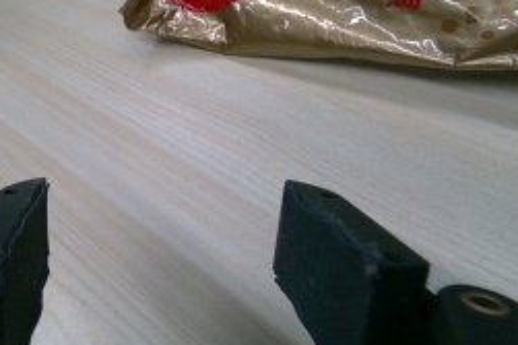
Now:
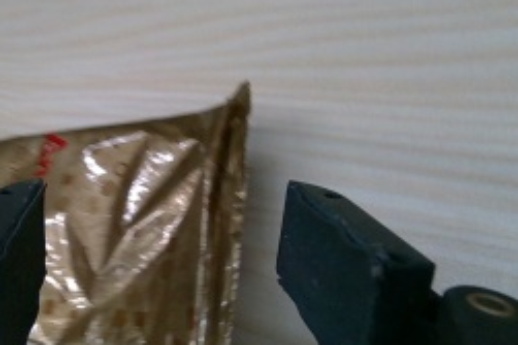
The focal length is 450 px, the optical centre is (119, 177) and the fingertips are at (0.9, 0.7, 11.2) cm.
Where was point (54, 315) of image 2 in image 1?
[458, 33]
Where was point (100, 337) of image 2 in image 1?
out of view
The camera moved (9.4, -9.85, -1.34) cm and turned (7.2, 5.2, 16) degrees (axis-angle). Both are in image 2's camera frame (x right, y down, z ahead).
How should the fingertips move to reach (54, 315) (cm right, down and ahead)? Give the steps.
Match in image 1: (458, 33)
Lens distortion: small
Corrected for the turn = (458, 33) rotated by (-7.2, -5.2, -16) degrees = (347, 26)
Shift in x = 347 − 54 = 293 px
Pixels from centre = 347 − 119 = 228 px
Depth = (focal length × move right − pixels from centre × move ahead) ÷ shift = (450 × 9.4 − 228 × (-1.34)) ÷ 293 = (4230 − (-305.52)) ÷ 293 = 4535.52 ÷ 293 = 15.5 cm
Right of the camera = (x − centre x) × depth ÷ focal length = (54 − 119) × 15.5 ÷ 450 = -2.2 cm
Down from the camera = (y − centre y) × depth ÷ focal length = (315 − 177) × 15.5 ÷ 450 = 4.8 cm
Offset = (right, down, depth) − fingertips = (-2.2, 4.8, 15.5) − (0.9, 0.7, 11.2) = (-3.1, 4.1, 4.3) cm
Between the fingers? no
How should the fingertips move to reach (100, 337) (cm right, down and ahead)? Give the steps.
Match in image 1: out of view, so can't triangulate
Estimated depth ≈ 14.7 cm
Right of the camera = (x − centre x) × depth ÷ focal length = (100 − 119) × 14.7 ÷ 450 = -0.6 cm
Down from the camera = (y − centre y) × depth ÷ focal length = (337 − 177) × 14.7 ÷ 450 = 5.2 cm
Offset = (right, down, depth) − fingertips = (-0.6, 5.2, 14.7) − (0.9, 0.7, 11.2) = (-1.5, 4.5, 3.5) cm
Between the fingers? no
